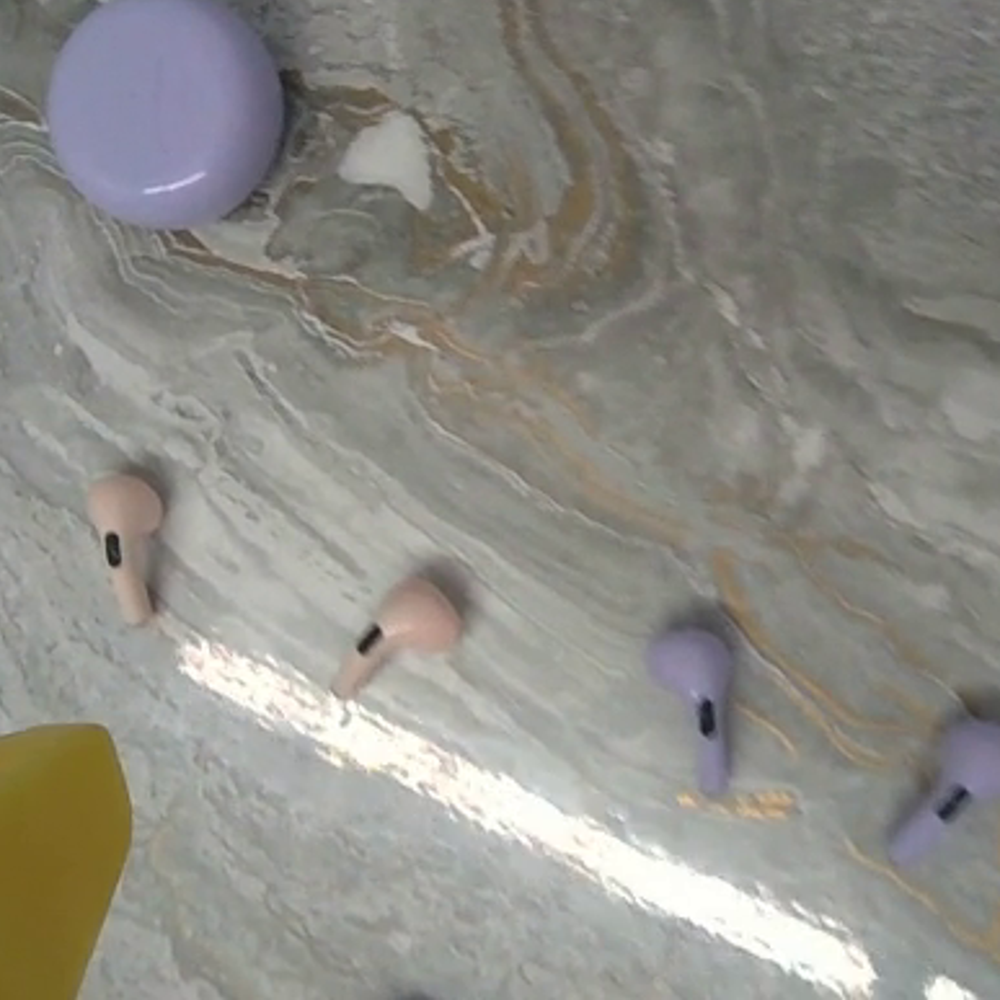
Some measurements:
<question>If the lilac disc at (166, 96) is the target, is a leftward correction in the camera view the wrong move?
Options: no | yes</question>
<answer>no</answer>
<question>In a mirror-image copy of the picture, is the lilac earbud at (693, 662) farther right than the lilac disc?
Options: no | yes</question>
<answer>no</answer>
